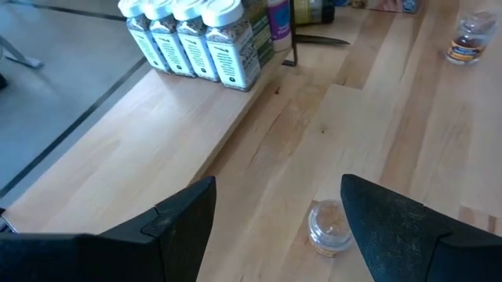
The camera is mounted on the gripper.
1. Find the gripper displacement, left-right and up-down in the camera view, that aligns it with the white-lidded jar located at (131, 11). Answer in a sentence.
6 inches to the left and 4 inches up should do it.
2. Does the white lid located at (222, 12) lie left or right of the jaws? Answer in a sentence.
That's left.
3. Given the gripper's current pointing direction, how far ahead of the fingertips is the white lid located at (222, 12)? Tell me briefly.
Around 8 inches to go.
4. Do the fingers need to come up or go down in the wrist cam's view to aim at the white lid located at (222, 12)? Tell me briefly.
Needs to go up.
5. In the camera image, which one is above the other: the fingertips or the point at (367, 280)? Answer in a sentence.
The fingertips appear above the point at (367, 280) in the camera image.
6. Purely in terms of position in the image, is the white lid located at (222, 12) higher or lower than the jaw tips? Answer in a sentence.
In the image, the white lid located at (222, 12) appears higher than the jaw tips.
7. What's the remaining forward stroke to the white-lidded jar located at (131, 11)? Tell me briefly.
10 inches along the approach axis.
